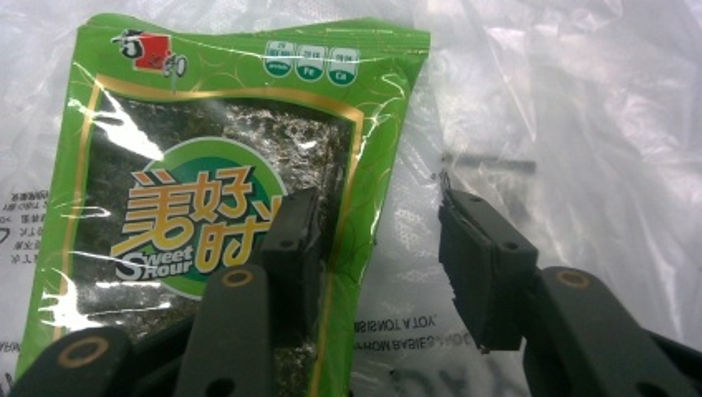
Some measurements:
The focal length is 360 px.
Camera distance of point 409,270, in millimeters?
Approx. 117 millimeters.
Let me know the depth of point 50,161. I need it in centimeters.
Approx. 13.4 centimeters.
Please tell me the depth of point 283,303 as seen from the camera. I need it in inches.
Approx. 2.8 inches.
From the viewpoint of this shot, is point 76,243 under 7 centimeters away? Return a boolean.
False
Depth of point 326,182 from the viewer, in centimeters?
Approx. 10.9 centimeters.
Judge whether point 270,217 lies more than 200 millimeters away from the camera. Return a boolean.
False
